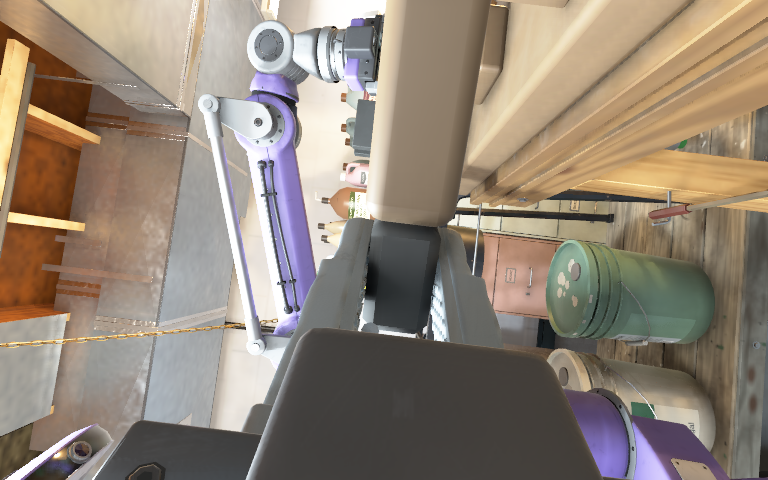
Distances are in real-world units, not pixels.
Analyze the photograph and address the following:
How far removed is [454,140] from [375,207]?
3.1 cm

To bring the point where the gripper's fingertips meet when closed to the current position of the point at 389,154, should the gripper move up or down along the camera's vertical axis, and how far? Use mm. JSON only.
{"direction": "up", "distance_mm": 26}

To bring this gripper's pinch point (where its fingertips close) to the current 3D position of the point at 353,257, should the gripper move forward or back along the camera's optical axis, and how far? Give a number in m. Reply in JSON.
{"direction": "back", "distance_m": 0.036}

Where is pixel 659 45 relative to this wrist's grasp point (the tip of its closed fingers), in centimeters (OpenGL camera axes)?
(17.5, 12.9, -10.2)

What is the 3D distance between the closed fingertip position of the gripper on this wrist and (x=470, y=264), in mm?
1234

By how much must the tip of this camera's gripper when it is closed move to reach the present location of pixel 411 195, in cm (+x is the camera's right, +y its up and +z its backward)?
(0.1, 1.4, 4.4)

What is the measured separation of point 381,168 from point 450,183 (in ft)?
0.070

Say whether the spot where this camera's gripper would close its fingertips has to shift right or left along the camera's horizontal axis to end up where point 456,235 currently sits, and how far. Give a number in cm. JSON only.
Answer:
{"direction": "right", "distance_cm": 2.1}

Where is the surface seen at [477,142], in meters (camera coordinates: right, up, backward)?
(0.128, 0.134, -0.562)

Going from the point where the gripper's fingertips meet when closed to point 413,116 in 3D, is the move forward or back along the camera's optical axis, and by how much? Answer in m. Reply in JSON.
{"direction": "back", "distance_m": 0.051}

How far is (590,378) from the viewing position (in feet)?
3.733

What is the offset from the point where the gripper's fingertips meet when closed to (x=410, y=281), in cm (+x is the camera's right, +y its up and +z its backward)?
(0.2, -1.3, 3.3)

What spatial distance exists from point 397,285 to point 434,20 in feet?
0.259

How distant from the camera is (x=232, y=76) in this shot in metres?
2.217

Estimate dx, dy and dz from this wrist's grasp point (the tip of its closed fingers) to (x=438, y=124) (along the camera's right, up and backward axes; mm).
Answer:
(9, 34, 50)

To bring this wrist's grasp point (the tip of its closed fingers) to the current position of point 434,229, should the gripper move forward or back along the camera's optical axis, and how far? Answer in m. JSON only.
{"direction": "back", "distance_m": 0.032}

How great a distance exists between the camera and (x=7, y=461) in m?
1.874

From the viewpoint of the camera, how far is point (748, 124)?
44.43 inches

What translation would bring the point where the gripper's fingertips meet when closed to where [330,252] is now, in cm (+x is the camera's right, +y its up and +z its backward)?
(-38.7, -8.8, -274.4)

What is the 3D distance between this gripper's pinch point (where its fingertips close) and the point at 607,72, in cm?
26.8
